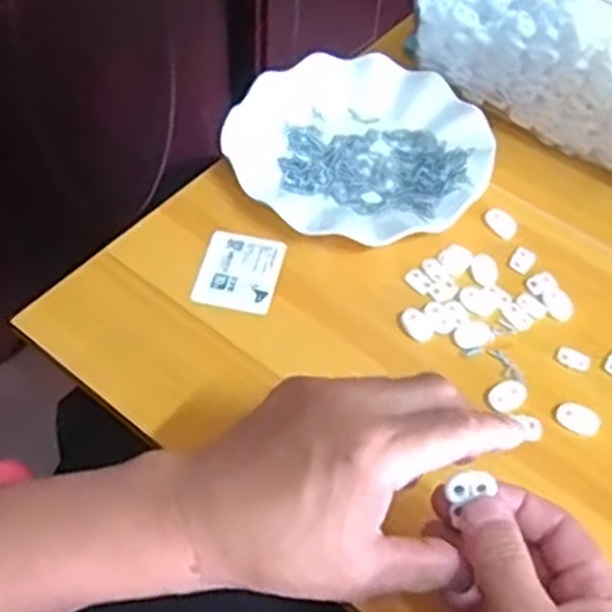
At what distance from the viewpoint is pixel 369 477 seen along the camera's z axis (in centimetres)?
32.6

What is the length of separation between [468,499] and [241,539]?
0.105 m

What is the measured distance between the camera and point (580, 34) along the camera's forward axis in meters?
0.519

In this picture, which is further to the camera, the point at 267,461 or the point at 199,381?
the point at 199,381

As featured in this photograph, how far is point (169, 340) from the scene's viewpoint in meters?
0.495

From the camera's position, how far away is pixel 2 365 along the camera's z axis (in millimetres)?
1000

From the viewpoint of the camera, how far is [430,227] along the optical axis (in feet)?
1.739

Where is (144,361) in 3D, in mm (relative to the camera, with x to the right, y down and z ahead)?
(-95, 32, 484)

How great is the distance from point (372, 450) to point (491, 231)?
27.2 cm

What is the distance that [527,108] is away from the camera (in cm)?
58.8

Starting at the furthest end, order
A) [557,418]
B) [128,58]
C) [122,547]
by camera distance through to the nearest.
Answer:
[128,58]
[557,418]
[122,547]

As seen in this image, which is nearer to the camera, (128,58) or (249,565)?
(249,565)

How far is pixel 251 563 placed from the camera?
0.333 m

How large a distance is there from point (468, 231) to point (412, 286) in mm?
64

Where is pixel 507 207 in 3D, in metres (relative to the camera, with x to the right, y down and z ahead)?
(0.142, -0.069, 0.565)

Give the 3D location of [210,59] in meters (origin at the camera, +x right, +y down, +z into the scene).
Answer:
(-0.112, -0.289, 0.937)

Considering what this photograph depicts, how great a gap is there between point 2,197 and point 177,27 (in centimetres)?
26.3

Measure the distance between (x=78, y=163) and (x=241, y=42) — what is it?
0.786 ft

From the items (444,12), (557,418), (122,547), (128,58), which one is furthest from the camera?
(128,58)

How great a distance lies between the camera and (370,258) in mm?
535

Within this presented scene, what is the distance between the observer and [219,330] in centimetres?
50.3

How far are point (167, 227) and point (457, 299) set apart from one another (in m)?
0.198
